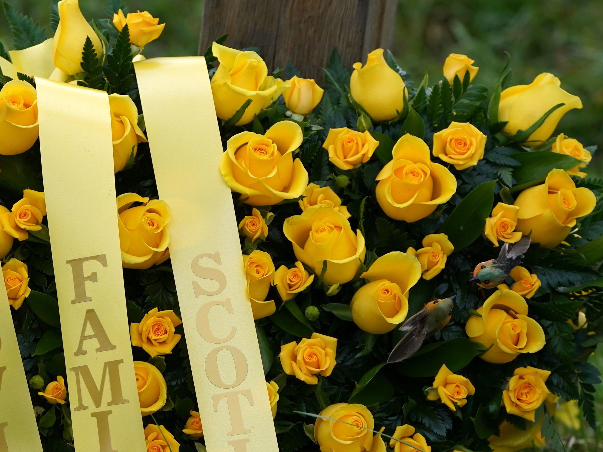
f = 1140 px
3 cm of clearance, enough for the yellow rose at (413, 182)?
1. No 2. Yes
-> 1.
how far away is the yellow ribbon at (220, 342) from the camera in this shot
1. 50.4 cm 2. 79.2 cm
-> 2.
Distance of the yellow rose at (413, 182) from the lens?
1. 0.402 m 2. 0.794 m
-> 2.
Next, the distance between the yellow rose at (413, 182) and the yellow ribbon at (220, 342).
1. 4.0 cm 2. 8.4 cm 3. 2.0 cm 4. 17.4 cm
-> 4.
